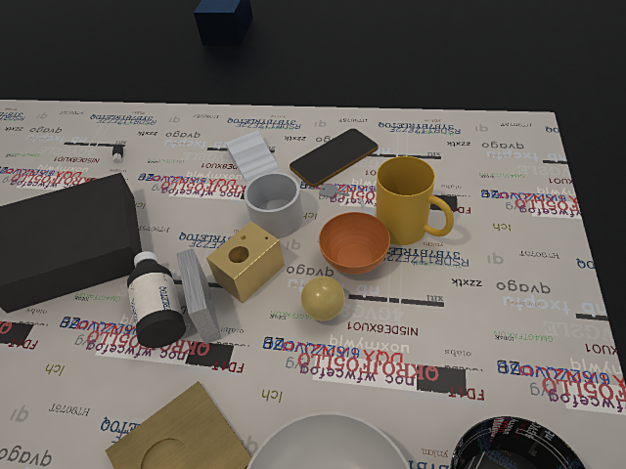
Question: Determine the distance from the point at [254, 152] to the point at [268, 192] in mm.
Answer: about 112 mm

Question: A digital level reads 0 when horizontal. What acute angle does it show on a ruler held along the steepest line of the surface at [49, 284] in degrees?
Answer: about 90 deg

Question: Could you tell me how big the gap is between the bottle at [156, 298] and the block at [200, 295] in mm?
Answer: about 15 mm

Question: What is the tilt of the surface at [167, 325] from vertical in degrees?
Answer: about 0 deg

